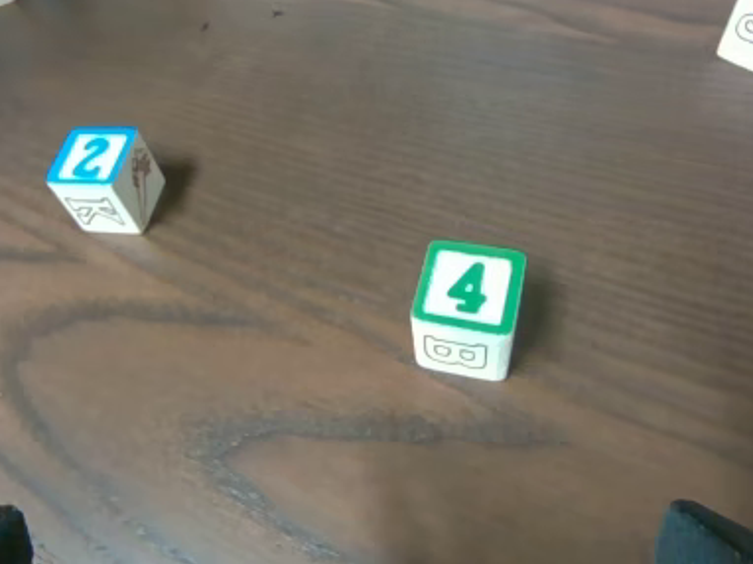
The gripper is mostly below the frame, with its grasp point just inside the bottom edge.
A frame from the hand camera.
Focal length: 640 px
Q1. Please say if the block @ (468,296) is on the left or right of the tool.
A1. right

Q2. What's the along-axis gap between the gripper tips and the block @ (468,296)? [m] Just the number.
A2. 0.101

